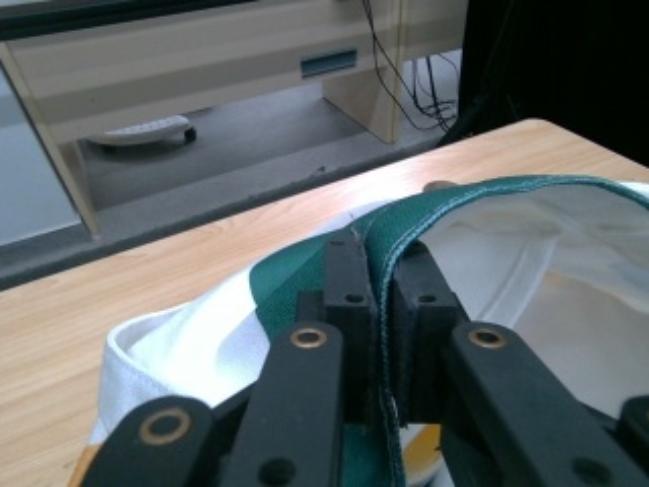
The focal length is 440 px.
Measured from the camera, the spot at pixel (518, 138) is 61.2 centimetres away.
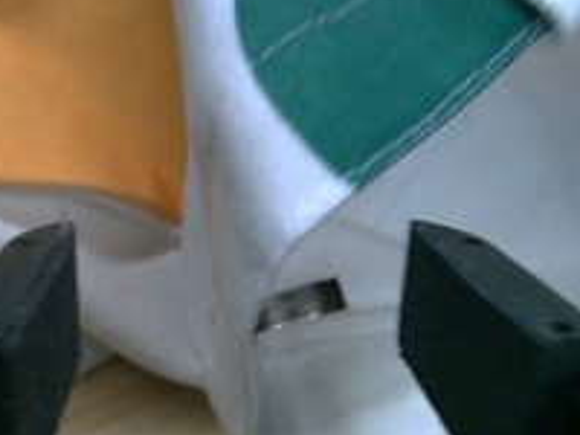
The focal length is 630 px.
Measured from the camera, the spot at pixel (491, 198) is 26.8 centimetres away.
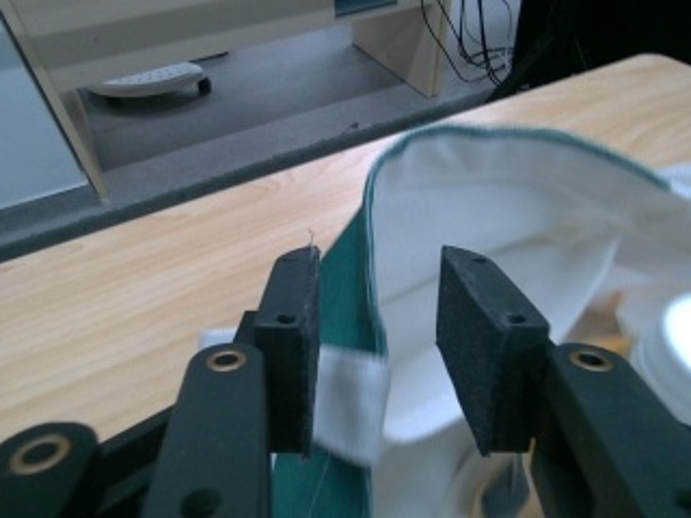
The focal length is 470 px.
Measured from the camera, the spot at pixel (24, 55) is 106.0 centimetres away.
